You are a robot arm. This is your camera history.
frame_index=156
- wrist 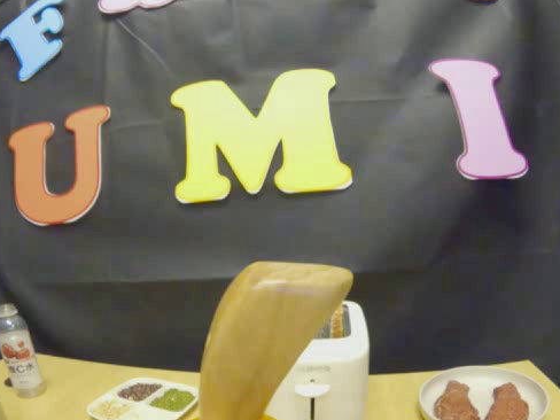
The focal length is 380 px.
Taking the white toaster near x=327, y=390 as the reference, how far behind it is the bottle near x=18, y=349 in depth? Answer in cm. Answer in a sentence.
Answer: In this image, the bottle near x=18, y=349 is behind the white toaster near x=327, y=390 by roughly 11.6 centimetres.
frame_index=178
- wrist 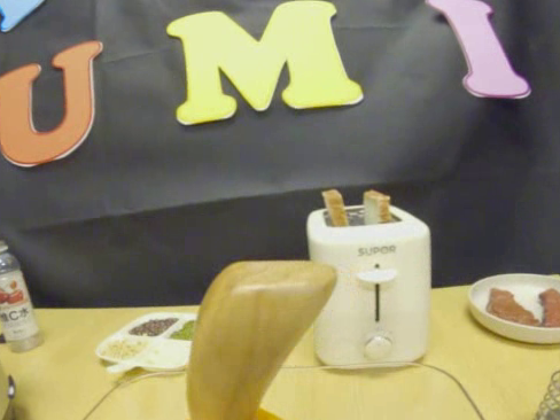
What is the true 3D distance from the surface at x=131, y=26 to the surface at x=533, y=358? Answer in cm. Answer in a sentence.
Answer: The surface at x=131, y=26 and the surface at x=533, y=358 sit about 93.6 centimetres from each other.
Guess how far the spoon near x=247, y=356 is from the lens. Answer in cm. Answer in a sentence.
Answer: The distance from the camera to the spoon near x=247, y=356 is 8.4 centimetres.
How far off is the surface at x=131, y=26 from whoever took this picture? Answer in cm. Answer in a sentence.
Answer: The depth of the surface at x=131, y=26 is 66.7 centimetres.
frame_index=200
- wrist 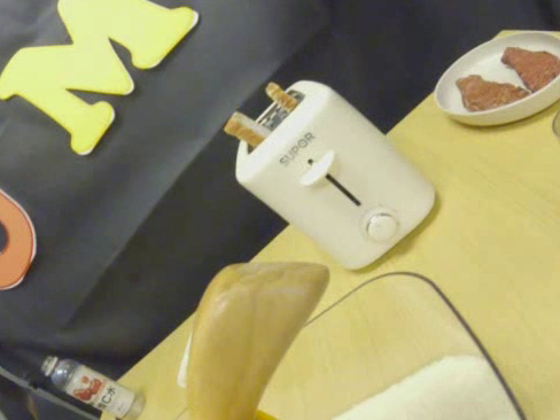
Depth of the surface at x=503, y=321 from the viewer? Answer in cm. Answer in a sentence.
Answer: From where the picture was taken, the surface at x=503, y=321 is about 20.5 centimetres away.
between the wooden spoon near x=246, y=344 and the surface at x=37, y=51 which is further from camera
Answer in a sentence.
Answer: Out of the wooden spoon near x=246, y=344 and the surface at x=37, y=51, the one further from the camera is the surface at x=37, y=51.
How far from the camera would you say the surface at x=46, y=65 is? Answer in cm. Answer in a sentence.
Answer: The photo places the surface at x=46, y=65 at a depth of 54.0 centimetres.
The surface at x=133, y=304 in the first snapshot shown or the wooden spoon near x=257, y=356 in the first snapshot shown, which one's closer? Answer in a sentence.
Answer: For the wooden spoon near x=257, y=356 in the first snapshot shown versus the surface at x=133, y=304 in the first snapshot shown, closer to the camera is the wooden spoon near x=257, y=356 in the first snapshot shown.
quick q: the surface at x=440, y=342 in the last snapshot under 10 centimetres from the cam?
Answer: no
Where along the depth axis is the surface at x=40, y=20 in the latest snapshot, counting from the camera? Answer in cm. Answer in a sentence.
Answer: From the look of it, the surface at x=40, y=20 in the latest snapshot is 50.8 centimetres from the camera.
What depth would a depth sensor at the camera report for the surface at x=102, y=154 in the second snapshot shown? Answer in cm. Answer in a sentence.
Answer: The z-distance from the camera to the surface at x=102, y=154 in the second snapshot shown is 66.6 centimetres.
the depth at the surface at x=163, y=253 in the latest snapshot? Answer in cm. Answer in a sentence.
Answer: The camera sees the surface at x=163, y=253 in the latest snapshot at a depth of 65.9 centimetres.
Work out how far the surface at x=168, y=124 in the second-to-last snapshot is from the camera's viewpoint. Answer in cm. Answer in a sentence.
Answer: The surface at x=168, y=124 in the second-to-last snapshot lies at roughly 67.0 centimetres from the camera.
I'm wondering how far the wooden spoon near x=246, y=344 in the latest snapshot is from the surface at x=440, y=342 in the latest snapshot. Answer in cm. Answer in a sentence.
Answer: The distance separating the surface at x=440, y=342 in the latest snapshot and the wooden spoon near x=246, y=344 in the latest snapshot is roughly 20.5 centimetres.
